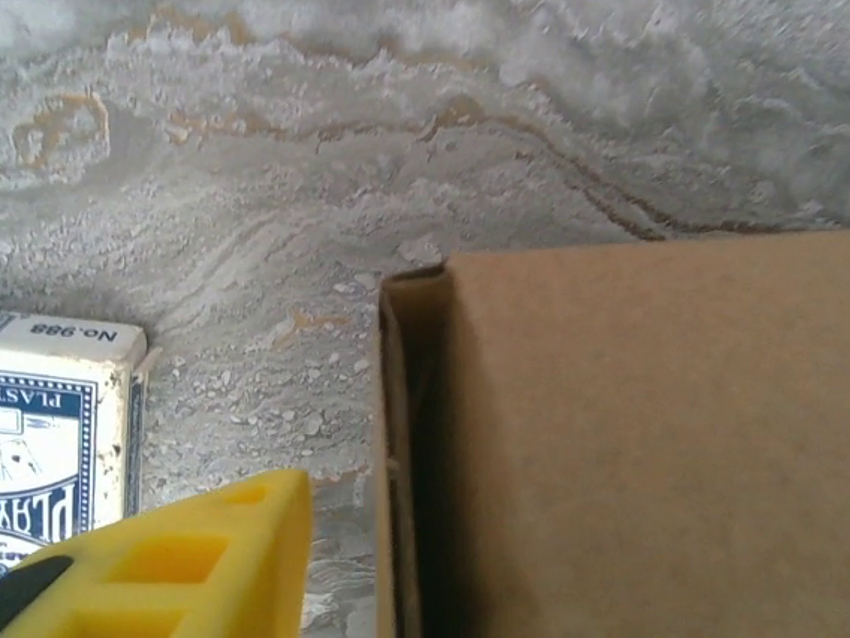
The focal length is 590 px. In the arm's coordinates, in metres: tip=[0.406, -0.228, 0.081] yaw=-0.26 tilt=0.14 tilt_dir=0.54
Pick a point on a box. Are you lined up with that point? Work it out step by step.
Box: pixel (26, 402)
Where the gripper would land: (381, 331)
Offset right in the picture ~ -0.080 m
Offset up in the picture ~ -0.005 m
Picture right, in the arm's axes = (cos(yaw), sin(yaw)) = (cos(-0.26), sin(-0.26)) = (0.966, -0.257)
Picture up, in the arm's axes = (-sin(yaw), cos(yaw)) = (0.257, 0.966)
Move = offset right * picture right + offset up * picture up = -0.080 * (0.966, -0.257) + (-0.005) * (0.257, 0.966) = (-0.079, 0.016) m
Target = tip + move = (0.406, -0.228) + (-0.079, 0.016) = (0.327, -0.212) m
Distance to move = sqrt((-0.079)**2 + 0.016**2) = 0.081 m
Lined up (within 0.02 m)? 0.081 >= 0.02, so no
